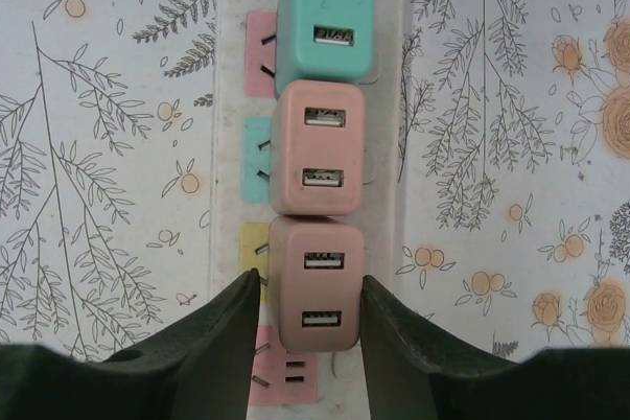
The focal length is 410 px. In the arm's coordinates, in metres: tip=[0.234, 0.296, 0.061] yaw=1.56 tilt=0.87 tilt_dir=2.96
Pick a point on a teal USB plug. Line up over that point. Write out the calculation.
Teal USB plug: pixel (325, 17)
Spot straight below the gripper: (307, 283)
Offset right in the image ≈ 0.000 m
Offset up in the image ≈ 0.082 m
Image right, in the arm's axes = (cos(yaw), sin(yaw)) = (cos(1.56), sin(1.56)) = (0.011, 1.000)
Image up, in the arm's axes = (-sin(yaw), cos(yaw)) = (-1.000, 0.011)
Move = offset right · image right + offset up · image up = 0.000 · (0.011, 1.000) + 0.082 · (-1.000, 0.011) = (-0.082, 0.001) m
New position = tip + move = (0.234, 0.296) + (-0.082, 0.001) = (0.152, 0.297) m
Distance to move = √((-0.082)² + 0.001²) = 0.082 m
Lined up before moving (within 0.02 m)? 0.082 ≥ 0.02, so no
